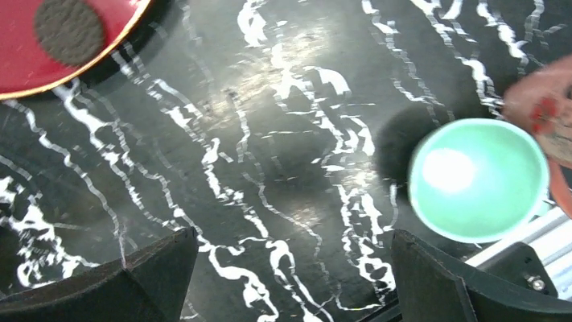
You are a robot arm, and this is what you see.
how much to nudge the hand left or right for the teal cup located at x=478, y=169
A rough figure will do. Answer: That's 15 centimetres to the right.
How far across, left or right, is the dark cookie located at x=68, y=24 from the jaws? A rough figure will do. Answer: 17 centimetres to the left to line up with the dark cookie located at x=68, y=24.
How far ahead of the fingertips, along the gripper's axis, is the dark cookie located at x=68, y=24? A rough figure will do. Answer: Around 18 centimetres to go.
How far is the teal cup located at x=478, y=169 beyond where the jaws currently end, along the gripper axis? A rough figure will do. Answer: It's 12 centimetres.
